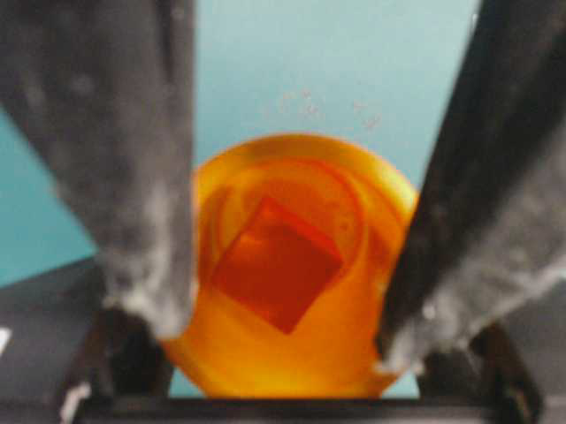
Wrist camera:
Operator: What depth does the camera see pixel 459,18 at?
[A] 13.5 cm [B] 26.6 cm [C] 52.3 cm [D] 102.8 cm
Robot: B
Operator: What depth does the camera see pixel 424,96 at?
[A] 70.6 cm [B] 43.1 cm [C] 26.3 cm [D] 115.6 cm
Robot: C
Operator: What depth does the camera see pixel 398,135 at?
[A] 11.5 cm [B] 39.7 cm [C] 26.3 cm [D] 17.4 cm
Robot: C
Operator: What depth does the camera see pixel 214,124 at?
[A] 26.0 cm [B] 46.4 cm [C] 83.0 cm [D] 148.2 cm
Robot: A
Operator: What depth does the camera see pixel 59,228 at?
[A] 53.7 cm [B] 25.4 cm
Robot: B
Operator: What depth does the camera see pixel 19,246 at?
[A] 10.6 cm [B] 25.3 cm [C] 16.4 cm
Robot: B
